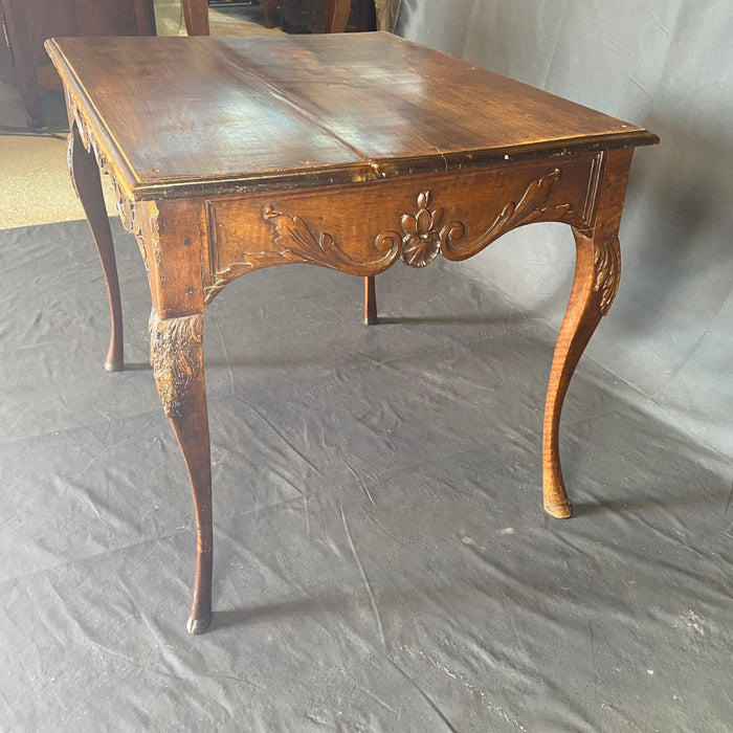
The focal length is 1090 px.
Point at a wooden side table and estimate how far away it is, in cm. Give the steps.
Pixel: (328, 187)
Edges: (76, 183), (621, 192)
Size in pixels = √((621 - 76)² + (192 - 183)²) = 545 px
Physical size ≈ 87.9 cm
Depth = focal length · physical size / size in pixels = 1090 · 87.9 / 545 = 175.8 cm
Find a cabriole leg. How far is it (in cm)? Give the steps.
Pixel: (191, 437)
Edges: (175, 317), (209, 622)
Size in pixels = √((209 - 175)² + (622 - 317)²) = 307 px
Physical size ≈ 48.2 cm
Depth = focal length · physical size / size in pixels = 1090 · 48.2 / 307 = 171.1 cm
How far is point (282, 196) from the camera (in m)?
1.619
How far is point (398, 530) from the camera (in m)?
2.107
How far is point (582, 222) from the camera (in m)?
1.872
